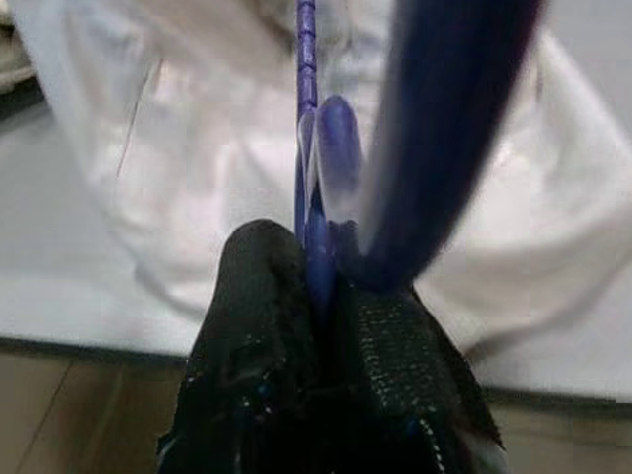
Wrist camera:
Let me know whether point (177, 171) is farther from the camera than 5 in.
yes
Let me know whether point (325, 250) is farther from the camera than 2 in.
yes
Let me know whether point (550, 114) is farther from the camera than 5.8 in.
yes
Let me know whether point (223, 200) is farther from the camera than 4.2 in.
yes
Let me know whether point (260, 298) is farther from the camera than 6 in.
no
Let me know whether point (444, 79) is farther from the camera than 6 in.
no
